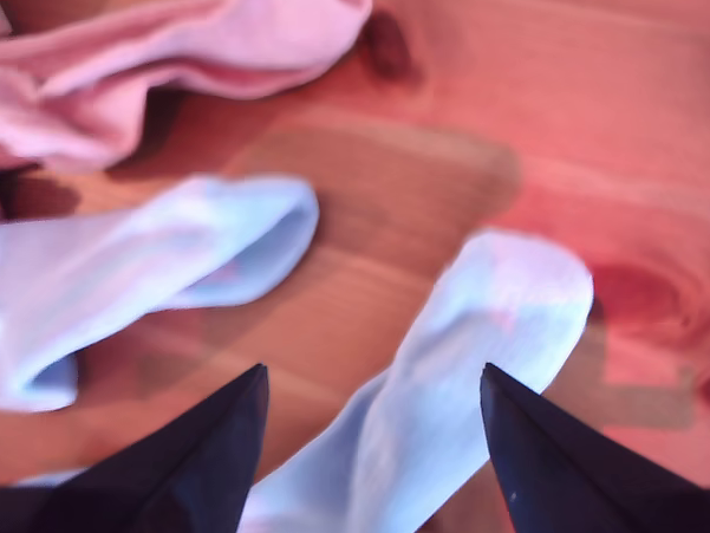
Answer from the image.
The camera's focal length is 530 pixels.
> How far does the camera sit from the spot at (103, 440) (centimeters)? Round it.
20cm.
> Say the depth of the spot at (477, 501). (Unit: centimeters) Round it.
17cm.
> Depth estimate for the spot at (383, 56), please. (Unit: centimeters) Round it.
18cm.
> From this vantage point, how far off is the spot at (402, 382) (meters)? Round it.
0.15m.
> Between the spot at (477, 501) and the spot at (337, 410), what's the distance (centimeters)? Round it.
5cm.
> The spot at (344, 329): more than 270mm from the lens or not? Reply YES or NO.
NO.
